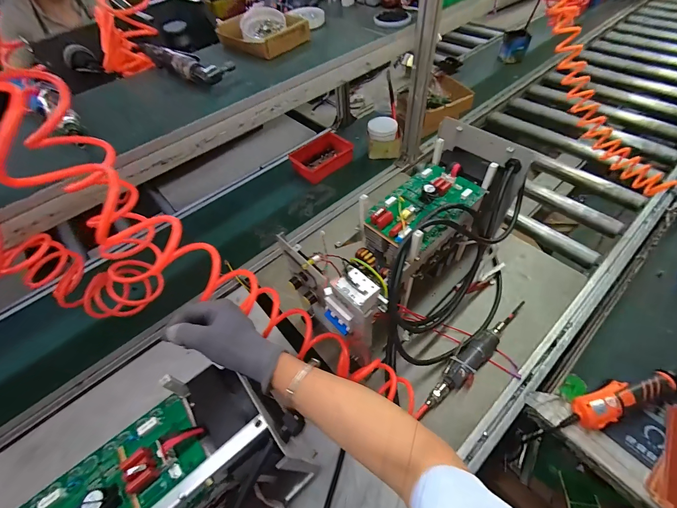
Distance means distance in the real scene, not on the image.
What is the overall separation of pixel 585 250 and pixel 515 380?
439 millimetres

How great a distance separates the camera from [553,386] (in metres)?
0.60

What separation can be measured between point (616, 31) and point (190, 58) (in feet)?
7.52

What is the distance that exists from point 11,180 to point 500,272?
33.44 inches

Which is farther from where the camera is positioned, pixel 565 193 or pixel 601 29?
pixel 601 29

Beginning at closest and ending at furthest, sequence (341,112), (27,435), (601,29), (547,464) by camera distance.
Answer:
(27,435) < (547,464) < (341,112) < (601,29)

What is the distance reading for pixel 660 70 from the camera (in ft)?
4.51

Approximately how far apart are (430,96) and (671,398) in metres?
1.07

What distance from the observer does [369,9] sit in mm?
830

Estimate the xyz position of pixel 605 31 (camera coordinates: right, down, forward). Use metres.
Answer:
(1.457, -1.213, 1.662)

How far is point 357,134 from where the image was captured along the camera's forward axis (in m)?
1.18

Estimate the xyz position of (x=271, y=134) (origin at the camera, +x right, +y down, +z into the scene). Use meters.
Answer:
(-0.302, -0.533, 1.360)

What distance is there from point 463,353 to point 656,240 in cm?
61.7

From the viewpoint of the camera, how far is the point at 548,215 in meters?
1.51

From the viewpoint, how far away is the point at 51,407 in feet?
2.07

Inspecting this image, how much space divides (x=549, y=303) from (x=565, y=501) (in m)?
0.51

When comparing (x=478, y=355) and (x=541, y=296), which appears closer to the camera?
(x=478, y=355)

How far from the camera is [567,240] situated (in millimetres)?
825

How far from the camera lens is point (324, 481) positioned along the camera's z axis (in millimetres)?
531

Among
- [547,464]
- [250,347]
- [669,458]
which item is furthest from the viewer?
[547,464]

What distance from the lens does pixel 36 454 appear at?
0.60 metres

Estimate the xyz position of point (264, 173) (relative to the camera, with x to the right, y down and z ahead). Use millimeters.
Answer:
(-263, -286, 1079)

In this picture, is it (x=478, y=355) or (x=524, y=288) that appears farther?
(x=524, y=288)
